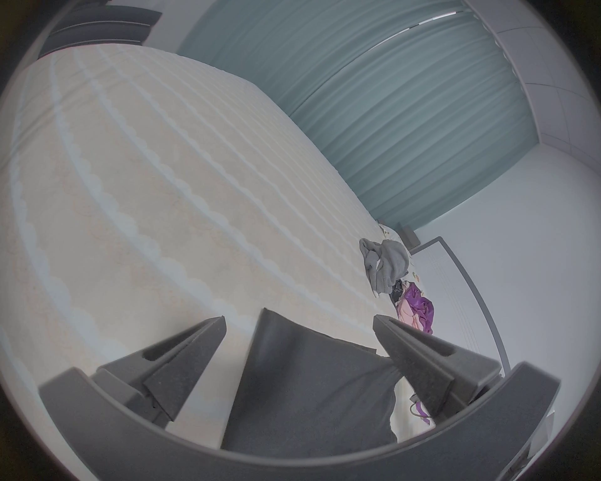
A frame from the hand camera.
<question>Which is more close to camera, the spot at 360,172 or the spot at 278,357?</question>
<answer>The spot at 278,357</answer>
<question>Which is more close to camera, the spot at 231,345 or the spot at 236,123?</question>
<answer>The spot at 231,345</answer>
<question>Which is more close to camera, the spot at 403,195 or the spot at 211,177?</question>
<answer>The spot at 211,177</answer>
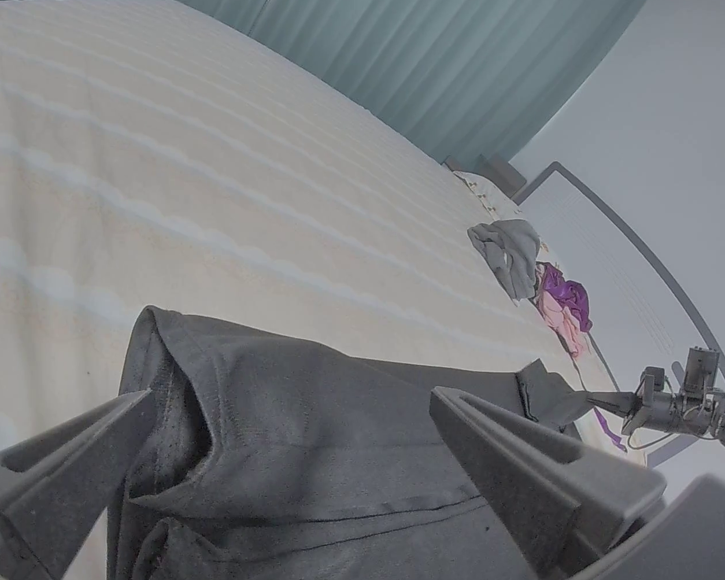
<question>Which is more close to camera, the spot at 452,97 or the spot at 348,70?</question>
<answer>The spot at 348,70</answer>
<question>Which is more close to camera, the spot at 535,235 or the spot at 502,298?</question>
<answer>The spot at 502,298</answer>
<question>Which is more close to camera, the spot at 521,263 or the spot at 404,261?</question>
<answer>The spot at 404,261</answer>
